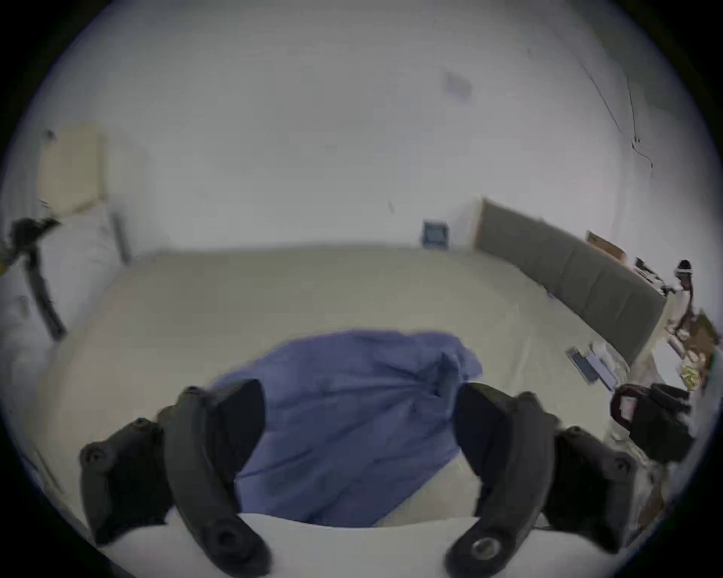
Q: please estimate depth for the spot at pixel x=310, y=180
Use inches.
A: Around 36.1 inches
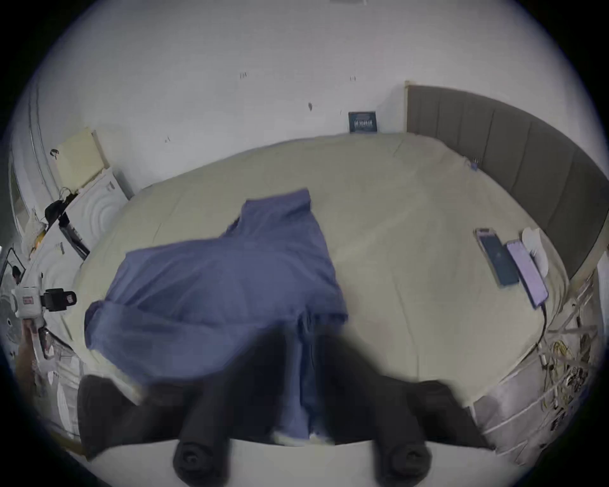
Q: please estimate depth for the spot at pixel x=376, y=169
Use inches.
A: Around 19.4 inches
